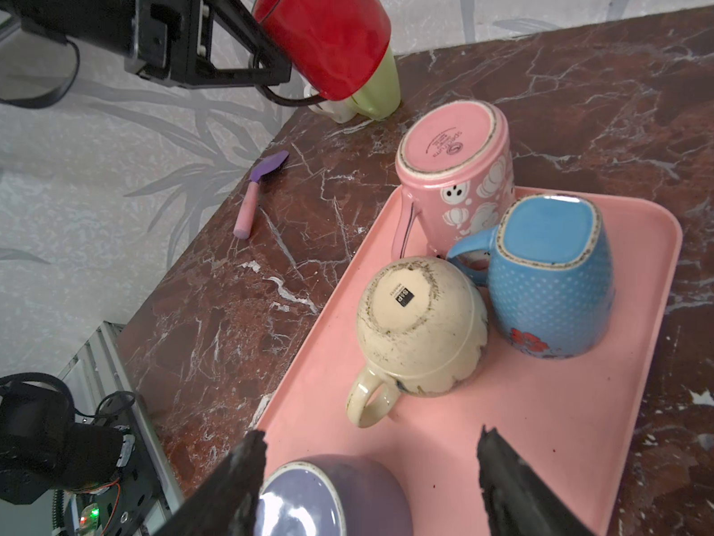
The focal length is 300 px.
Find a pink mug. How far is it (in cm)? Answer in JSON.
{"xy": [455, 171], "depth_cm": 20.9}
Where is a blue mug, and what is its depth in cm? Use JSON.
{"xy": [547, 275], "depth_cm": 16.6}
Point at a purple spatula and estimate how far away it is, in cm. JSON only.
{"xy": [272, 161], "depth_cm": 57.8}
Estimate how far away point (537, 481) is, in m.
0.070
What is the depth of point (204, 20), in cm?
19.4
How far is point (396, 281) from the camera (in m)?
0.221
